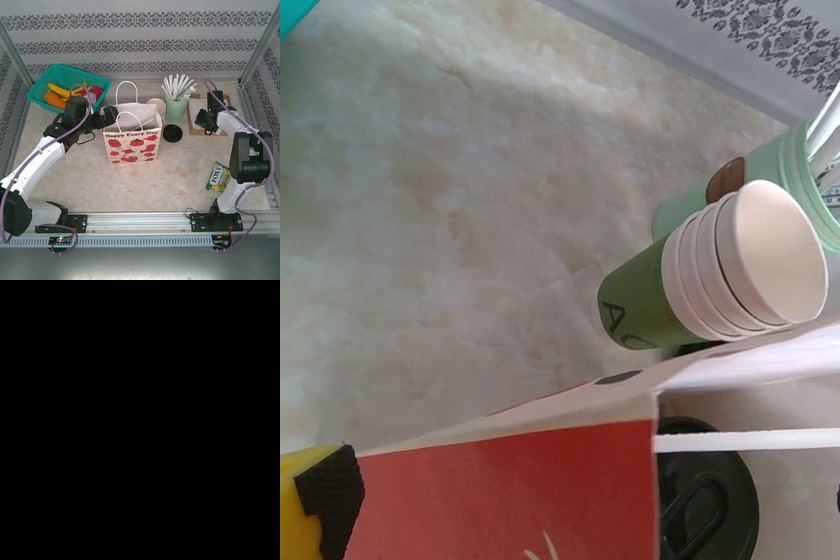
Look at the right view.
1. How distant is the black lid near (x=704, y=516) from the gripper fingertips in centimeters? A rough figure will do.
It's 16 cm.
